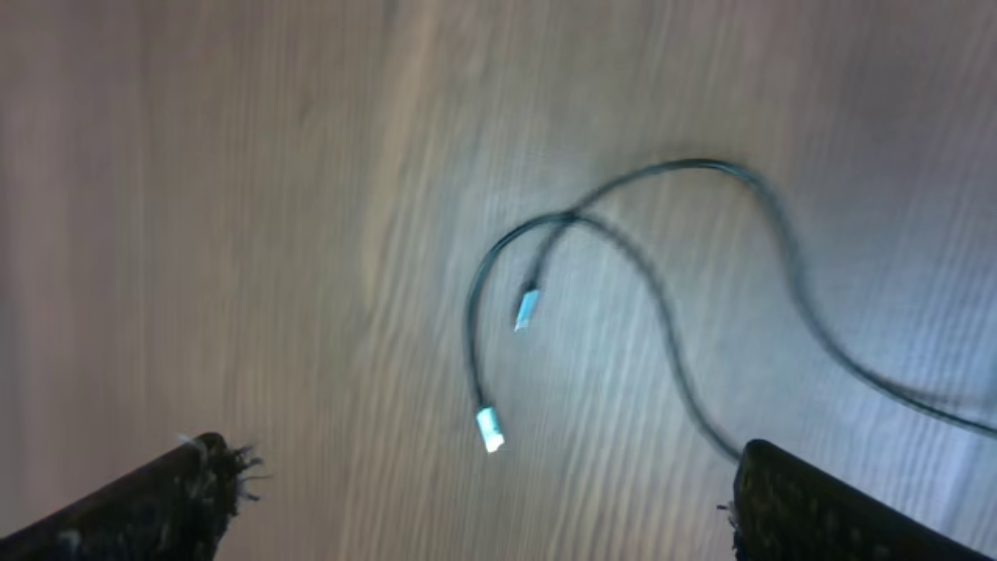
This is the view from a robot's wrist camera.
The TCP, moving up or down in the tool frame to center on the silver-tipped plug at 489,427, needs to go 17.0cm down.
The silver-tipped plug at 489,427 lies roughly 26.7cm from the fingertips.
